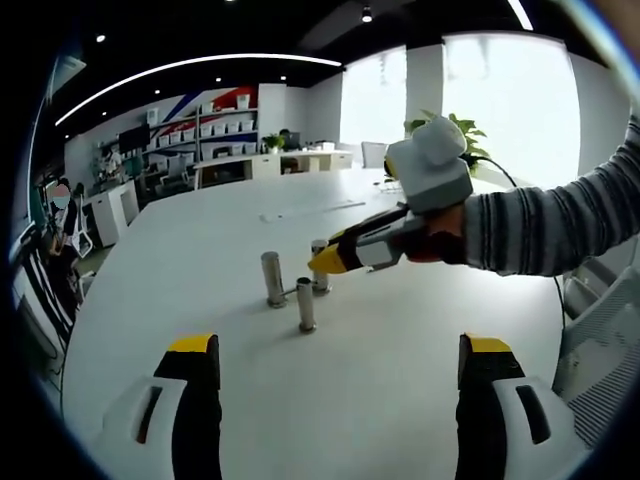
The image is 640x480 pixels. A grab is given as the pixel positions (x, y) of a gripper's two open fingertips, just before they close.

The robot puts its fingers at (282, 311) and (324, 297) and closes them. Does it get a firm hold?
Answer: Yes

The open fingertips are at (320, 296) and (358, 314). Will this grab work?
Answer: No

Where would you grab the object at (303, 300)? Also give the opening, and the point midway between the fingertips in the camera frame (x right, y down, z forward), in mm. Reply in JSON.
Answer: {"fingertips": [[293, 314], [316, 299]], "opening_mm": 30, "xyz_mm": [-26, 58, 195]}

